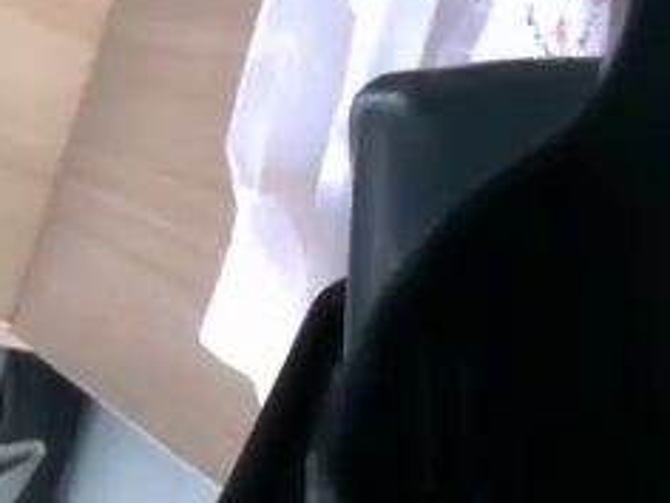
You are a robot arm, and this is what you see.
Prompt: Depth check: is pixel 112,160 in front of pixel 89,419 from the camera's point of view?
Response: yes

Prompt: How far off is pixel 160,240 from whoever took this picture, in meters? Number only.
Response: 0.623

Prompt: What's the camera depth reading for pixel 29,331, in meters? Number only.
Response: 0.722

Prompt: What's the distance from my viewpoint to pixel 200,18, in meters? Number only.
Response: 0.666

Prompt: How far is pixel 404,41 to pixel 112,160, in meters? Number only.
Response: 0.282

Prompt: Estimate depth: pixel 404,41. Use meters. Number only.
Response: 0.493

